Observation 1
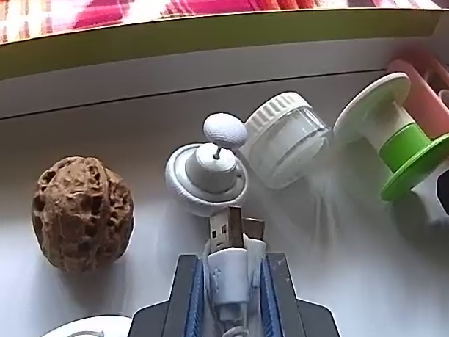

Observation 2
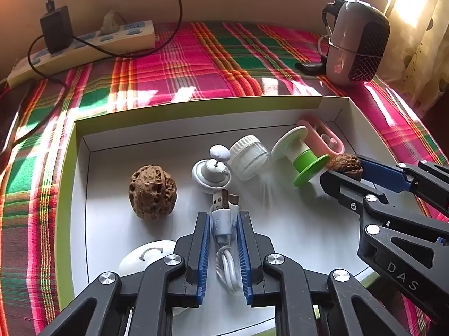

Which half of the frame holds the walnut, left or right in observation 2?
Left
